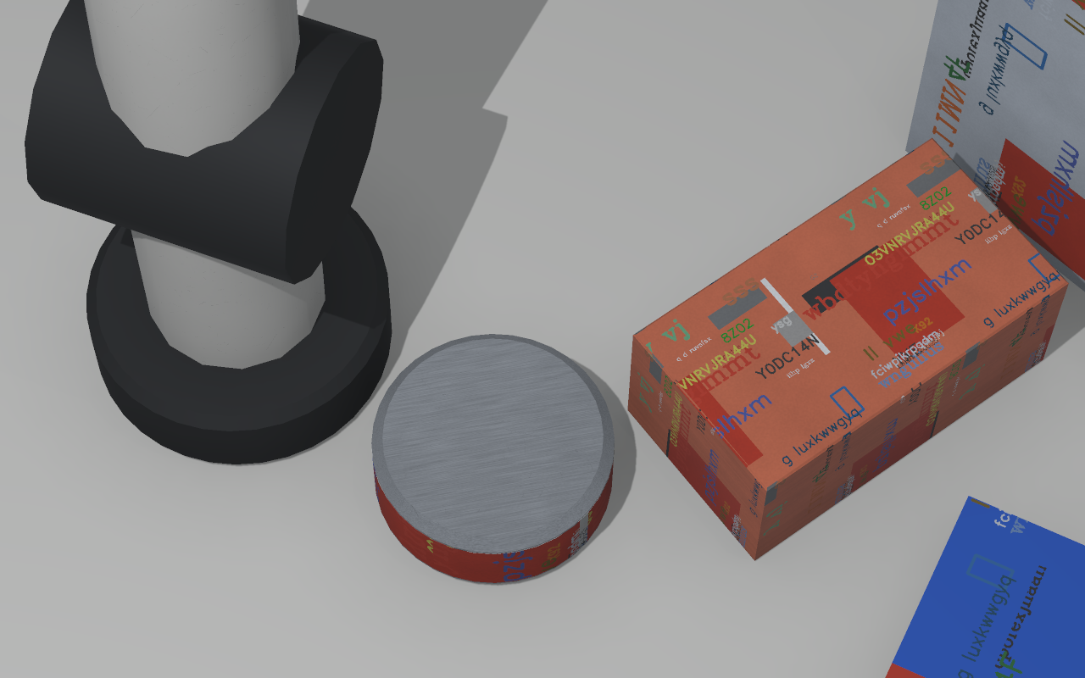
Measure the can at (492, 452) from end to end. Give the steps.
Real span ≈ 8.8 cm
Edge pixels: (492, 334), (492, 583)
Apparent span = 583 - 334 = 249 px
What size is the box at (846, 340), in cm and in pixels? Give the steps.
Real span ≈ 14.7 cm
Edge pixels: (672, 462), (1014, 224)
Apparent span = √((1014 - 672)² + (462 - 224)²) = 417 px
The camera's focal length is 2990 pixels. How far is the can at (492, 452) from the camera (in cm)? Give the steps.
Distance = focal length · real span / apparent span = 2990 · 8.8 / 249 = 105.7 cm
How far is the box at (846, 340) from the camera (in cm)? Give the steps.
Distance = focal length · real span / apparent span = 2990 · 14.7 / 417 = 105.4 cm
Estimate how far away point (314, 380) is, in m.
1.050
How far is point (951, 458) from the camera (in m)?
1.076
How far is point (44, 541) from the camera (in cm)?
105.9
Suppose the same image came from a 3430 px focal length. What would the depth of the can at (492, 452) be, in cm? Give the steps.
Distance = focal length · real span / apparent span = 3430 · 8.8 / 249 = 121.2 cm
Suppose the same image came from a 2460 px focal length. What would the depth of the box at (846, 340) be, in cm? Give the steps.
Distance = focal length · real span / apparent span = 2460 · 14.7 / 417 = 86.7 cm
